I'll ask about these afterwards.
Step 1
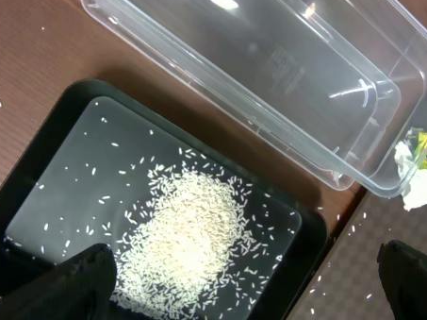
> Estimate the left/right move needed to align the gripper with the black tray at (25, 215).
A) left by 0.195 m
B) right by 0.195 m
A)
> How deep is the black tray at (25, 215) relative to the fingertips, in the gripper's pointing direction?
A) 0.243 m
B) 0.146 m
B)
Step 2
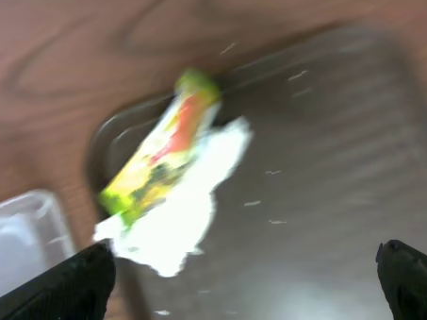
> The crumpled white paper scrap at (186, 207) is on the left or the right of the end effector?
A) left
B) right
A)
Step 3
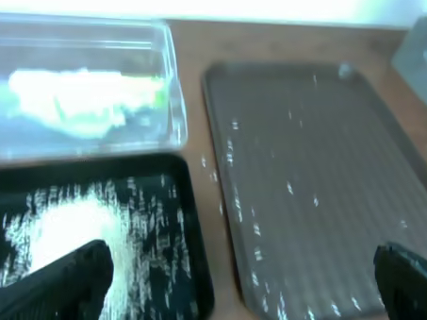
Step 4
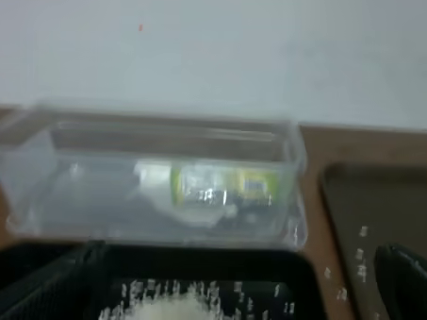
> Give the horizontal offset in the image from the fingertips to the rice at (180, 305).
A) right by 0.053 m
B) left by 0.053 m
B)
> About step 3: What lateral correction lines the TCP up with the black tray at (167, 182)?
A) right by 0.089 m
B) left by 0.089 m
B)
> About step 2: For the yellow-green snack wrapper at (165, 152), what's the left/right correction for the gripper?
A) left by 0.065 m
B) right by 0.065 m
A)
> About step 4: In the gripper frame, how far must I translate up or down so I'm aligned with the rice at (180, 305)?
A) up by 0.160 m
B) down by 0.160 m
B)
